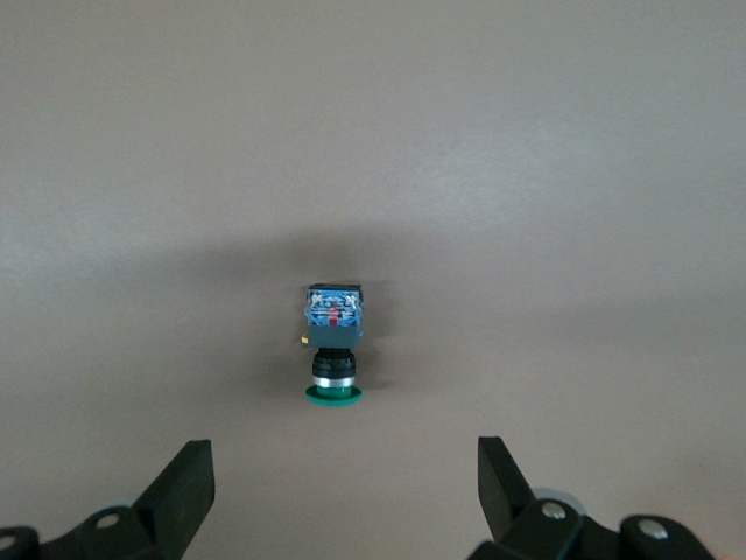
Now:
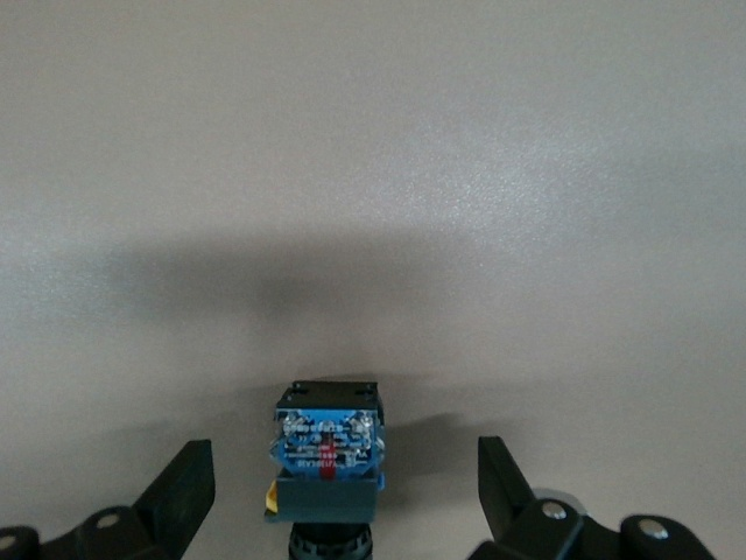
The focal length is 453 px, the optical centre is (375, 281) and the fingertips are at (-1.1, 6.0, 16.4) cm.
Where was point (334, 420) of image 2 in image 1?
[337, 296]
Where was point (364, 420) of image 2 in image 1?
[352, 297]
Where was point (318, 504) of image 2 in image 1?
[328, 337]
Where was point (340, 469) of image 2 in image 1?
[339, 320]
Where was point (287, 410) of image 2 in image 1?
[313, 290]
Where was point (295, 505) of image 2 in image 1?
[317, 338]
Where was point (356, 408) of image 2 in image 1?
[348, 290]
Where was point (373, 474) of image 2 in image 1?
[356, 324]
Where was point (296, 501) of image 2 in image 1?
[317, 336]
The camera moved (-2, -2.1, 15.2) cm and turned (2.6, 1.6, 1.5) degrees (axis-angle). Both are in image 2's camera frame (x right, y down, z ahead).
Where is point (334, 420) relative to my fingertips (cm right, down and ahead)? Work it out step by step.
Match in image 1: (337, 296)
Lens distortion: small
With the camera's turn undone = (337, 296) rotated by (-2.6, -1.6, -1.5) degrees = (325, 318)
Disparity in y = 318 − 420 = -102 px
Pixels from centre = 318 − 281 = 37 px
Depth = (focal length × move down − pixels from centre × move ahead) / disparity = (453 × (-2.1) − 37 × 15.2) / (-102) = (-951.3 − 562.4) / (-102) = -1513.7 / (-102) = 14.8 cm
Right of the camera = (x − centre x) × depth / focal length = (334 − 375) × 14.8 / 453 = -1.3 cm
Down from the camera = (y − centre y) × depth / focal length = (420 − 281) × 14.8 / 453 = 4.5 cm
Offset = (right, down, depth) − fingertips = (-1.3, 4.5, 14.8) − (-1.1, 6.0, 16.4) = (-0.2, -1.5, -1.6) cm
Is that point where the fingertips would close? maybe
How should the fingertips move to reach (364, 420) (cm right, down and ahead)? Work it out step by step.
Match in image 1: (352, 297)
Lens distortion: small
With the camera's turn undone = (352, 297) rotated by (-2.6, -1.6, -1.5) degrees = (340, 318)
Disparity in y = 318 − 420 = -102 px
Pixels from centre = 318 − 281 = 37 px
Depth = (focal length × move down − pixels from centre × move ahead) / disparity = (453 × (-2.1) − 37 × 15.2) / (-102) = (-951.3 − 562.4) / (-102) = -1513.7 / (-102) = 14.8 cm
Right of the camera = (x − centre x) × depth / focal length = (364 − 375) × 14.8 / 453 = -0.4 cm
Down from the camera = (y − centre y) × depth / focal length = (420 − 281) × 14.8 / 453 = 4.5 cm
Offset = (right, down, depth) − fingertips = (-0.4, 4.5, 14.8) − (-1.1, 6.0, 16.4) = (0.7, -1.5, -1.6) cm
Is that point where the fingertips would close? maybe
